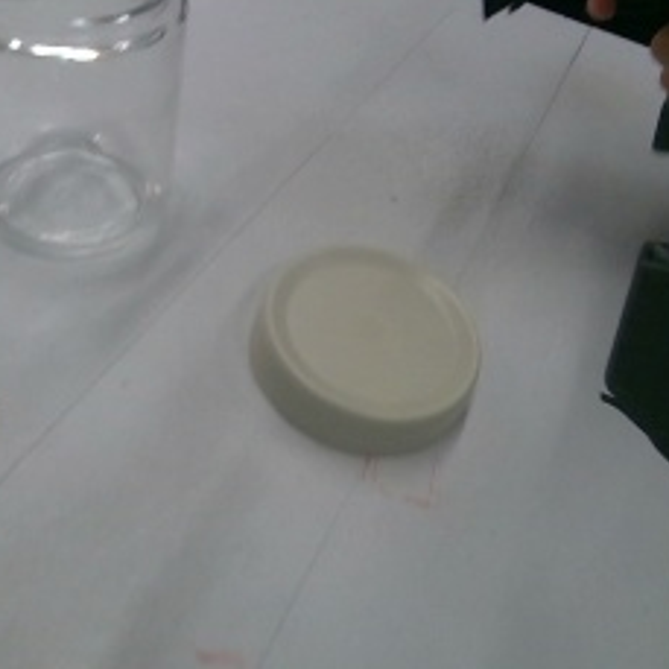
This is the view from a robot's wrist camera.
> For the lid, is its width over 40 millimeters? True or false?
true
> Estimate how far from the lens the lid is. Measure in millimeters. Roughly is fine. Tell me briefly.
It's about 223 millimeters away.
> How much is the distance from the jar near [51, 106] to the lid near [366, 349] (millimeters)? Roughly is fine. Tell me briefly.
That's roughly 132 millimeters.
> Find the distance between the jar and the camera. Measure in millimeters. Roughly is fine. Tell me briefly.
It's roughly 201 millimeters from the lens.
